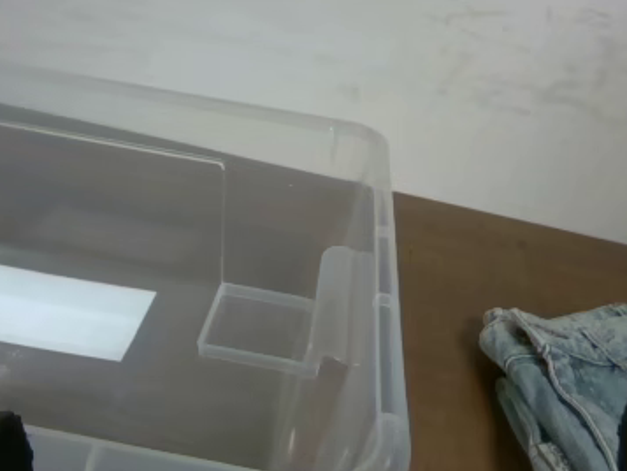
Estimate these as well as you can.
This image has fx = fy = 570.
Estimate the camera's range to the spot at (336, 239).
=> 39.8 centimeters
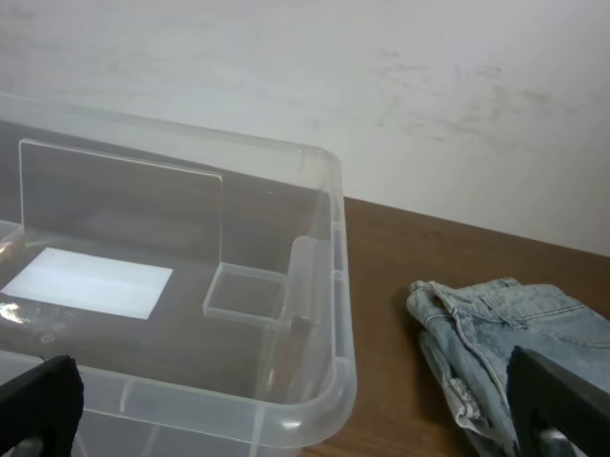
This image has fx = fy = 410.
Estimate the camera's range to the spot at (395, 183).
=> 62.2 centimeters
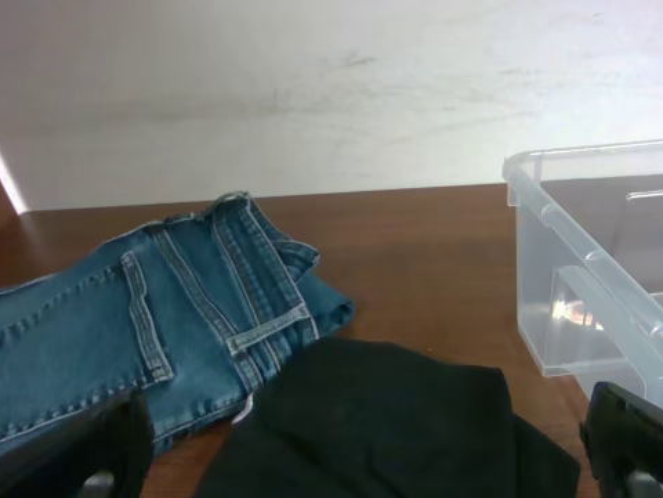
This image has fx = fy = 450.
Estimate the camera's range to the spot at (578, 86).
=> 52.9 centimeters
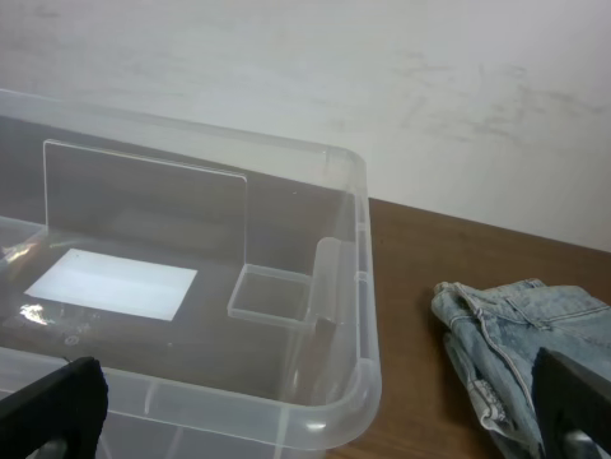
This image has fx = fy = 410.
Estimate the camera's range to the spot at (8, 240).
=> 39.4 centimeters
